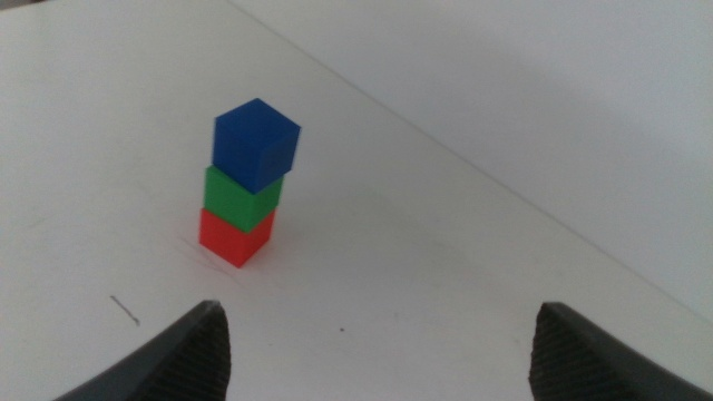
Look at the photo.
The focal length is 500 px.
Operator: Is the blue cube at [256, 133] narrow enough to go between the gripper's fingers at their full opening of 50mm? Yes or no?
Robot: No
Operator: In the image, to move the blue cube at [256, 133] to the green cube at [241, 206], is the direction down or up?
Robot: Down
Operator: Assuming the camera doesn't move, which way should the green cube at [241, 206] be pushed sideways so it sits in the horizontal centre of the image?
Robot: Right
